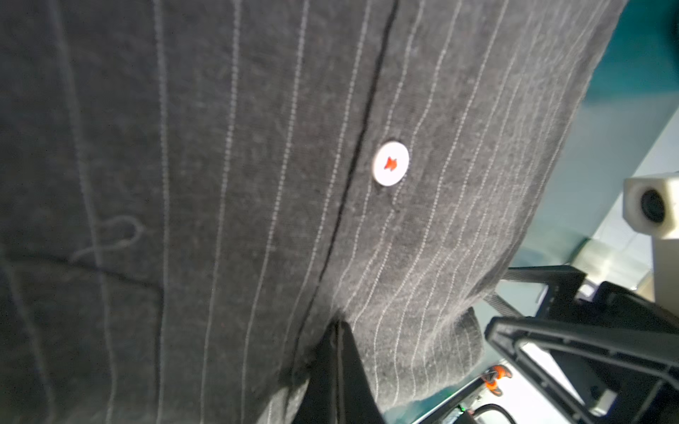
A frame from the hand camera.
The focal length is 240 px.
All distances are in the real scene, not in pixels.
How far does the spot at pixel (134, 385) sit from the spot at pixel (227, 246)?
roughly 4 centimeters
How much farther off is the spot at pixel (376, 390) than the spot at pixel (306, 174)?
About 7 centimeters.
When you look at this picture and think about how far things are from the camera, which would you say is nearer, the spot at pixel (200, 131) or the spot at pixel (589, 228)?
The spot at pixel (200, 131) is the nearer one.
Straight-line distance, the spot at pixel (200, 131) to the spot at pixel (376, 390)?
approx 15 centimeters
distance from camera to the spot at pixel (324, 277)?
Around 8 centimeters.
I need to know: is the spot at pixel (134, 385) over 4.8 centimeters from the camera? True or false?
True
